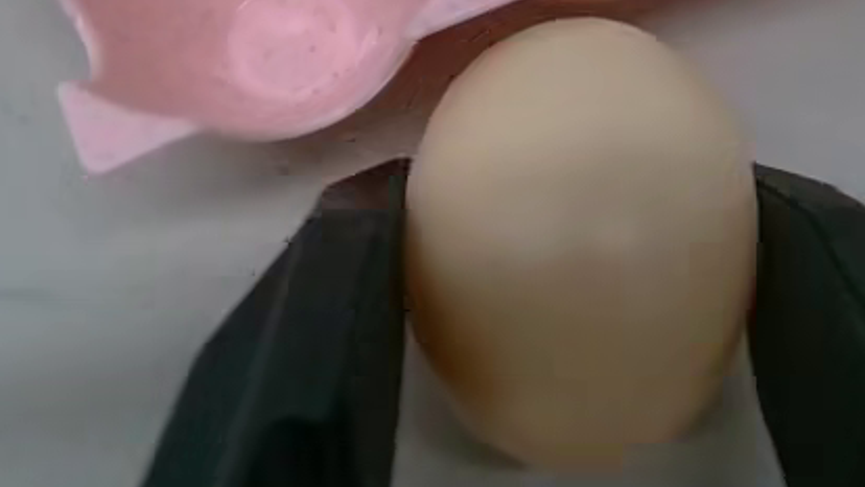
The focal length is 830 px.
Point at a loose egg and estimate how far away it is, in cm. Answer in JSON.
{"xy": [577, 235], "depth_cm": 7.8}
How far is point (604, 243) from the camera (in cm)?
7.8
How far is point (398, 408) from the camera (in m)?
0.08
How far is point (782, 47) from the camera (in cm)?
12.4
